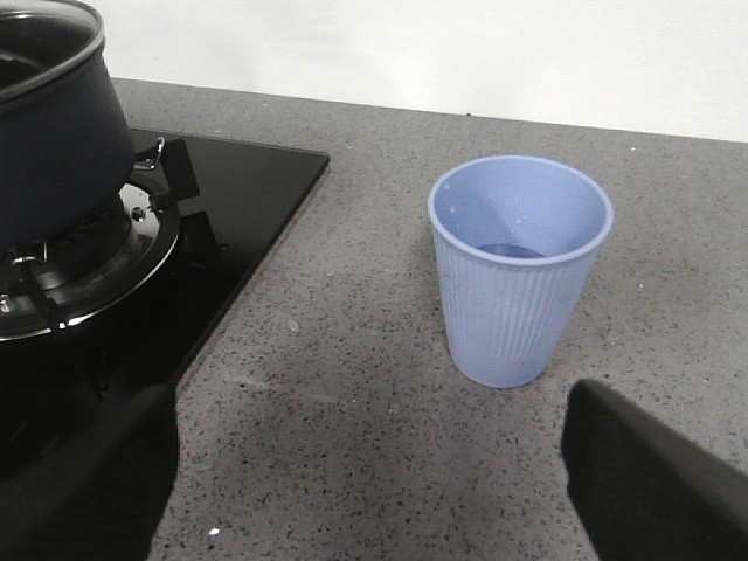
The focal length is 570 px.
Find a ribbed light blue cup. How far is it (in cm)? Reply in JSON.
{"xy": [523, 222], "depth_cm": 30.7}
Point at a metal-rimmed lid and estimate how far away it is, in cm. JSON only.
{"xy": [48, 35], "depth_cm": 36.3}
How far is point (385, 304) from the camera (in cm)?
36.8
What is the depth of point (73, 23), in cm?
35.5
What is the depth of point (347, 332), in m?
0.352
